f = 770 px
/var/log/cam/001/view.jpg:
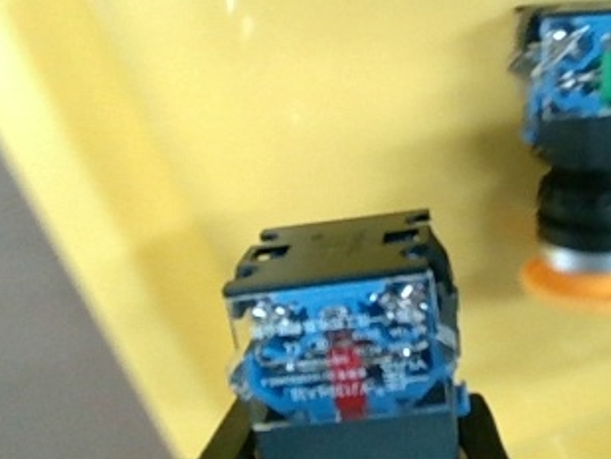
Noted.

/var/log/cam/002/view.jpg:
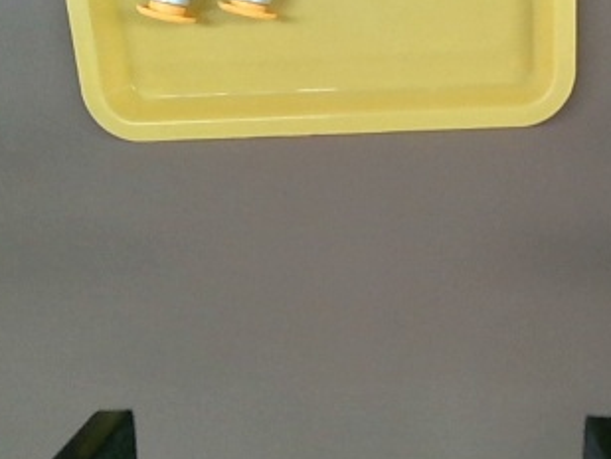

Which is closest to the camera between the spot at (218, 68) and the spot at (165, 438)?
Of the spot at (218, 68) and the spot at (165, 438), the one in front from the camera's view is the spot at (218, 68).
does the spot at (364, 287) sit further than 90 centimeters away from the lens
No
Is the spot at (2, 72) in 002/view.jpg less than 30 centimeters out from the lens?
No
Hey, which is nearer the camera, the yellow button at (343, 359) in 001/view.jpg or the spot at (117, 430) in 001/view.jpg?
From the camera's viewpoint, the closer of the yellow button at (343, 359) in 001/view.jpg and the spot at (117, 430) in 001/view.jpg is the yellow button at (343, 359) in 001/view.jpg.
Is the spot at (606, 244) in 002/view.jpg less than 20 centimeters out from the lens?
No
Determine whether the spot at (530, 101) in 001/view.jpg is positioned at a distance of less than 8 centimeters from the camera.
No
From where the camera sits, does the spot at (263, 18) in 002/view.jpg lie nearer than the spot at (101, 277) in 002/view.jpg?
Yes
